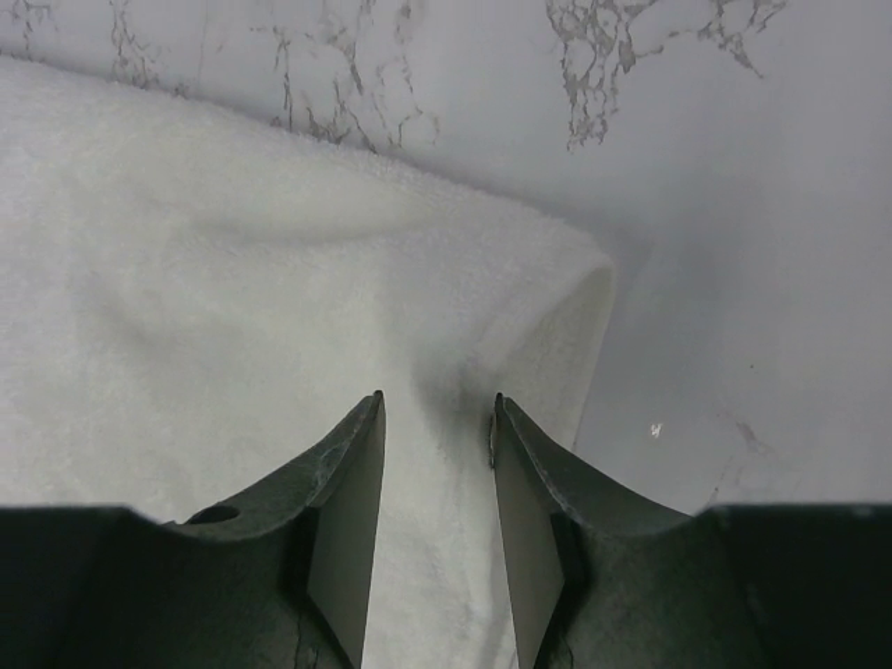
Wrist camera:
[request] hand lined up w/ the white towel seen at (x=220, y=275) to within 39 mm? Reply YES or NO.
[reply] NO.
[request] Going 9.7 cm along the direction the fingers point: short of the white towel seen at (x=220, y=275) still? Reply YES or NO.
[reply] NO.
